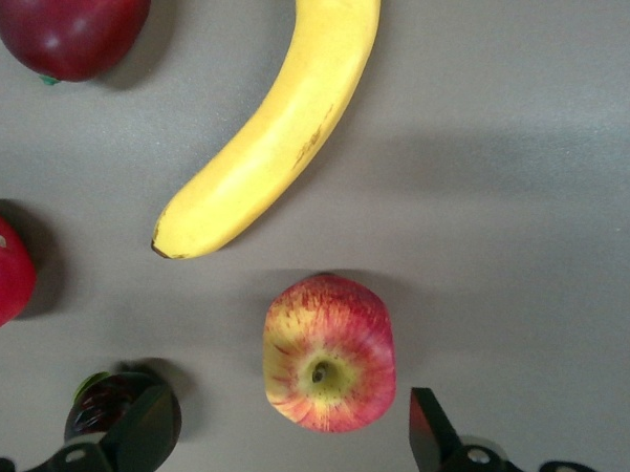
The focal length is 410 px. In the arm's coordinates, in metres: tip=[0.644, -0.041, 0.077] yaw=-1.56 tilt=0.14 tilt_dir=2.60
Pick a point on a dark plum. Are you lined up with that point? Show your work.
Dark plum: pixel (102, 402)
Going straight down, the gripper lands at: (295, 387)
Gap right in the image ≈ -0.109 m
Gap up in the image ≈ -0.026 m
Image right, in the arm's axes = (cos(yaw), sin(yaw)) = (cos(-1.56), sin(-1.56)) = (0.011, -1.000)
Image up, in the arm's axes = (-sin(yaw), cos(yaw)) = (1.000, 0.011)
Move = gap right × image right + gap up × image up = -0.109 × (0.011, -1.000) + (-0.026) × (1.000, 0.011) = (-0.027, 0.109) m
New position = tip + move = (0.644, -0.041) + (-0.027, 0.109) = (0.617, 0.068) m
Length of the move = √((-0.027)² + 0.109²) = 0.112 m
Lined up (within 0.02 m)? 0.112 ≥ 0.02, so no
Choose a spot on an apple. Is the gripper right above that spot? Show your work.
Apple: pixel (327, 351)
Going straight down, the gripper lands at: (295, 387)
Gap right in the image ≈ 0.014 m
Gap up in the image ≈ 0.016 m
Image right, in the arm's axes = (cos(yaw), sin(yaw)) = (cos(-1.56), sin(-1.56)) = (0.011, -1.000)
Image up, in the arm's axes = (-sin(yaw), cos(yaw)) = (1.000, 0.011)
Move = gap right × image right + gap up × image up = 0.014 × (0.011, -1.000) + 0.016 × (1.000, 0.011) = (0.016, -0.014) m
New position = tip + move = (0.644, -0.041) + (0.016, -0.014) = (0.660, -0.055) m
Length of the move = √(0.016² + (-0.014)²) = 0.021 m
Lined up (within 0.02 m)? 0.021 ≥ 0.02, so no
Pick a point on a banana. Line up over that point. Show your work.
Banana: pixel (281, 126)
Going straight down, the gripper lands at: (295, 387)
Gap right in the image ≈ -0.006 m
Gap up in the image ≈ 0.114 m
Image right, in the arm's axes = (cos(yaw), sin(yaw)) = (cos(-1.56), sin(-1.56)) = (0.011, -1.000)
Image up, in the arm's axes = (-sin(yaw), cos(yaw)) = (1.000, 0.011)
Move = gap right × image right + gap up × image up = -0.006 × (0.011, -1.000) + 0.114 × (1.000, 0.011) = (0.114, 0.007) m
New position = tip + move = (0.644, -0.041) + (0.114, 0.007) = (0.758, -0.034) m
Length of the move = √(0.114² + 0.007²) = 0.114 m
Lined up before moving (within 0.02 m)? 0.114 ≥ 0.02, so no
